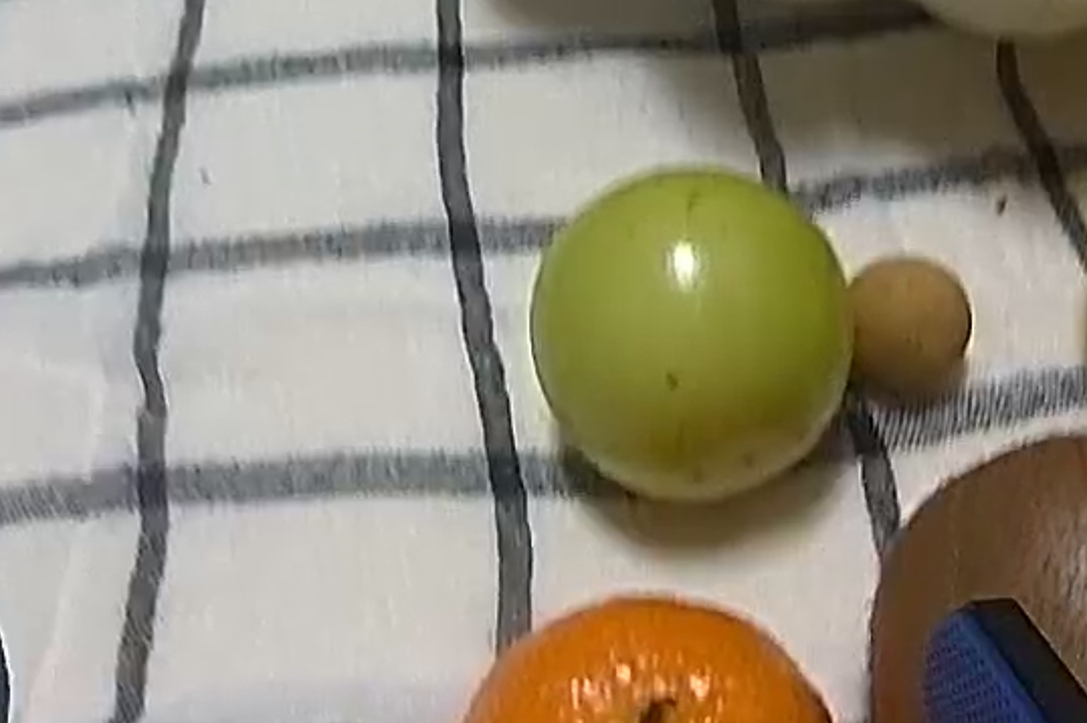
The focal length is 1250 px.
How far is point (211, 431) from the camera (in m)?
0.213
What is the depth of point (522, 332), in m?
0.220
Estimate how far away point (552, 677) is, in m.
0.140
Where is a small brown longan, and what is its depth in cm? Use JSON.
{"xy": [910, 326], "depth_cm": 19.1}
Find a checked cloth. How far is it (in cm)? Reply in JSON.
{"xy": [114, 190], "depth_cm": 25.5}
